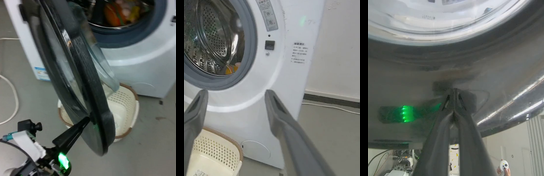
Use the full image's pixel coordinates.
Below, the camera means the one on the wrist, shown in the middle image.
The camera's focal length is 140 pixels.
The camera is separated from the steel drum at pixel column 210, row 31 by 73.3 centimetres.
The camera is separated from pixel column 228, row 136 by 52.3 centimetres.
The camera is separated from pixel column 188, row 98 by 48.3 centimetres.
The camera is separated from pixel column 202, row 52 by 72.7 centimetres.
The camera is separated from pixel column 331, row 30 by 80.8 centimetres.
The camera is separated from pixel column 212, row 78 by 48.8 centimetres.
